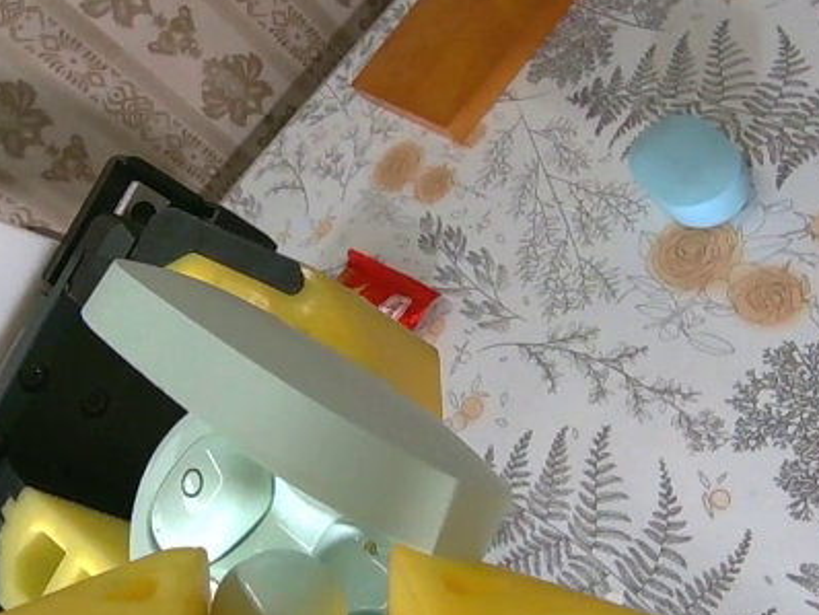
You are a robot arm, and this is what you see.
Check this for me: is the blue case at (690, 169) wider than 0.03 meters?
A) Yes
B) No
A

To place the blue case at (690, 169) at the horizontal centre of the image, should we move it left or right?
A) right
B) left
B

